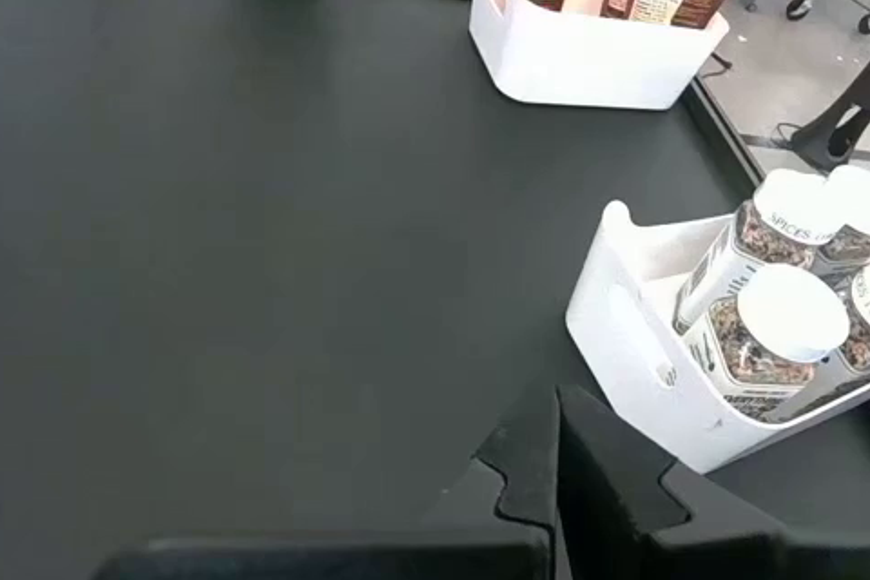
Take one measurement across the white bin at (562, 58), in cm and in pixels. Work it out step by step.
Physical size ≈ 20.1 cm
Edge pixels: (470, 32), (697, 71)
Apparent size = sqrt((697 - 470)^2 + (71 - 32)^2) = 230 px
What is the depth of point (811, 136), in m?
2.203
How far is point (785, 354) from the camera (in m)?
0.245
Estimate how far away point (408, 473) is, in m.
0.276
